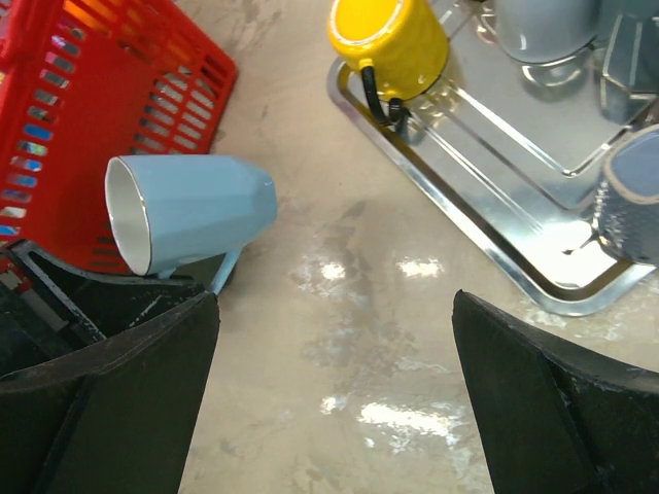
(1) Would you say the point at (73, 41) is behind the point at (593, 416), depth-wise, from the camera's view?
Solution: yes
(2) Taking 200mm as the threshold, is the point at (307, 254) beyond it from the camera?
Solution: yes
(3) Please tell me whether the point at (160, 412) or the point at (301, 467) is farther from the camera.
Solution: the point at (301, 467)
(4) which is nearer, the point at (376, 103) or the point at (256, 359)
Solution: the point at (376, 103)
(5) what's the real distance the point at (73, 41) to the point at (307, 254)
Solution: approx. 288mm
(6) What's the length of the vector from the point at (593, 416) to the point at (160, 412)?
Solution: approx. 95mm
